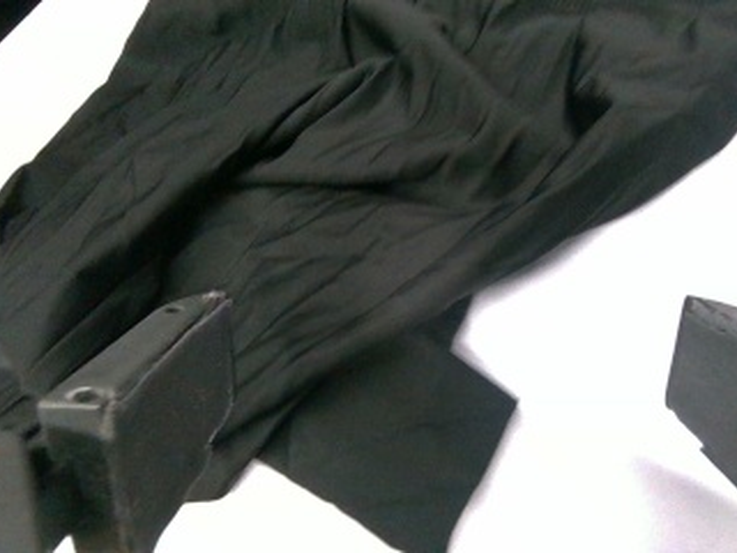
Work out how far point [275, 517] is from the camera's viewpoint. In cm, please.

Maybe 14.3cm.

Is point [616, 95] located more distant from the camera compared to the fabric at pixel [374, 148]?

no

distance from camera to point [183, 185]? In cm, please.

Roughly 19.8cm from the viewpoint.

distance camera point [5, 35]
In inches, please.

18.6in.

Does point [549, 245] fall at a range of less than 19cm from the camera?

yes

